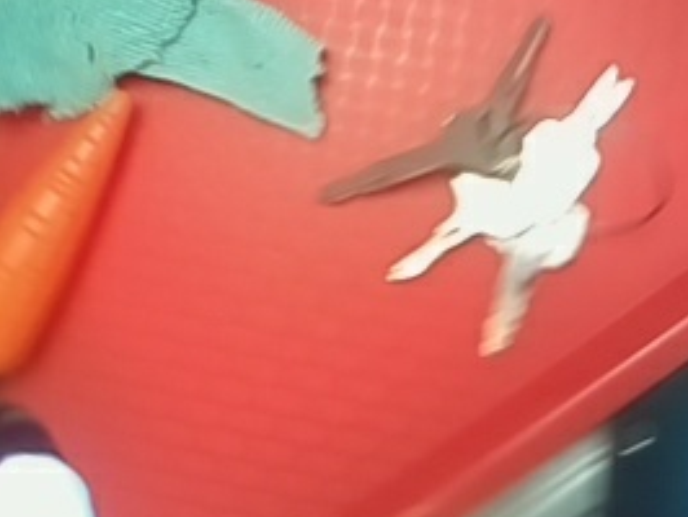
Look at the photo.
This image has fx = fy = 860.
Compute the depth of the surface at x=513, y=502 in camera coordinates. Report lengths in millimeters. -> 258 millimeters
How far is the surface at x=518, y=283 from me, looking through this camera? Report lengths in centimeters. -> 25.9 centimeters
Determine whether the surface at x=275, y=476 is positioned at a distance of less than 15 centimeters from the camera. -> no
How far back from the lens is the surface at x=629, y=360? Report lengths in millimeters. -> 243 millimeters
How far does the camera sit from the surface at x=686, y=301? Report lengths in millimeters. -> 244 millimeters
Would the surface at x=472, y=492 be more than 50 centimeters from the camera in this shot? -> no
